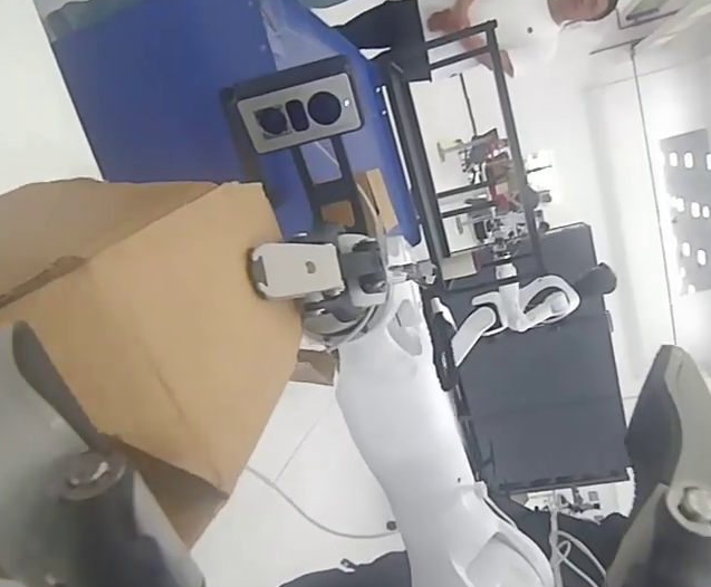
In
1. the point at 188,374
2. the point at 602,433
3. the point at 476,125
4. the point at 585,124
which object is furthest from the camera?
the point at 585,124

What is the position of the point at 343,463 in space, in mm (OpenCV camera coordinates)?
(-59, 812, 2514)

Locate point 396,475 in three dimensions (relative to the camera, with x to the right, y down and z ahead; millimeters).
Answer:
(33, 144, 414)

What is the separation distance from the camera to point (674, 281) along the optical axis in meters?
6.483

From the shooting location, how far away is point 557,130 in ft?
21.647

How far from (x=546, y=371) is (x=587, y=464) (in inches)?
44.49

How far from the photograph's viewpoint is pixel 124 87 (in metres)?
0.667

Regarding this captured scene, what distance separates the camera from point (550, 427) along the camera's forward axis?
170.52 inches

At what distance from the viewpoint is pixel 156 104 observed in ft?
2.162

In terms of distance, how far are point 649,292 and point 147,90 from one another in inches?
281.74

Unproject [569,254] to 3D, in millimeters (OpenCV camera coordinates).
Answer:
(1467, -266, 3571)

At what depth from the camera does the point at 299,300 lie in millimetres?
252

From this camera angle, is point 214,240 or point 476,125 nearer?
point 214,240

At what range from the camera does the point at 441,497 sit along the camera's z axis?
1.362ft

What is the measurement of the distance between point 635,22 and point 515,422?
540.0 cm

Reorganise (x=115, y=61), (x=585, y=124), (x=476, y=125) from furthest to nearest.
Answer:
(x=585, y=124) > (x=476, y=125) > (x=115, y=61)

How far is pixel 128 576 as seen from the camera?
0.230 feet

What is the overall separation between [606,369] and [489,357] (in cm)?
97.9

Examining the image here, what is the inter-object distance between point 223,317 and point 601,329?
13.934 ft

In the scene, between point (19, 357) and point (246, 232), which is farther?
point (246, 232)

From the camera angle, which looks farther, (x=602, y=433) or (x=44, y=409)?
(x=602, y=433)

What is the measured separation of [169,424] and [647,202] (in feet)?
24.378

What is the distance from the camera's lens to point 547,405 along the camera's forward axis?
166.90 inches
